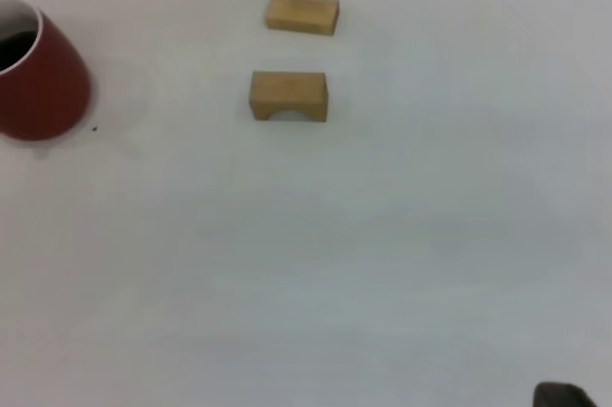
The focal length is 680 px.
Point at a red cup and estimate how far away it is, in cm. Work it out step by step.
Position in the image: (46, 86)
Endpoints: (45, 15), (45, 139)
Apparent size = 139 - 15 = 124 px
Physical size ≈ 10.3 cm
Distance from the camera = focal length × physical size / apparent size = 680 × 10.3 / 124 = 56.5 cm
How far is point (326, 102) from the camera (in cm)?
57.1
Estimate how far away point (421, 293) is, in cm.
51.5
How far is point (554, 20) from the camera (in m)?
0.613
